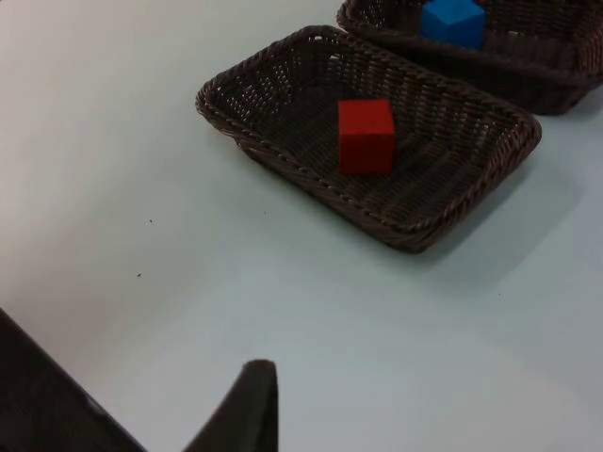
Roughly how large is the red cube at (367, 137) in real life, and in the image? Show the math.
Real size ≈ 6.9 cm
Opposite edges: (367, 100), (367, 174)
Size in the image = 174 - 100 = 74 px
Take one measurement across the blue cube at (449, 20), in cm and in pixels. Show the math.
Real size ≈ 6.8 cm
Opposite edges: (422, 17), (485, 26)
Size in the image = √((485 - 422)² + (26 - 17)²) = 64 px
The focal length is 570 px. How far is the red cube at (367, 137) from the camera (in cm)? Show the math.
Depth = focal length × real size / size in the image = 570 × 6.9 / 74 = 53.1 cm
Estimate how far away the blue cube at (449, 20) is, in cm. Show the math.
Depth = focal length × real size / size in the image = 570 × 6.8 / 64 = 60.6 cm
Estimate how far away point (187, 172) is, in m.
0.587
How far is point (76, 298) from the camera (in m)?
0.489
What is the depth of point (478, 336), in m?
0.443
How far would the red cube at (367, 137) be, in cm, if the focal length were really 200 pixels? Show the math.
Depth = focal length × real size / size in the image = 200 × 6.9 / 74 = 18.6 cm
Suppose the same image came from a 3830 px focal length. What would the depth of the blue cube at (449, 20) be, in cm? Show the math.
Depth = focal length × real size / size in the image = 3830 × 6.8 / 64 = 406.9 cm
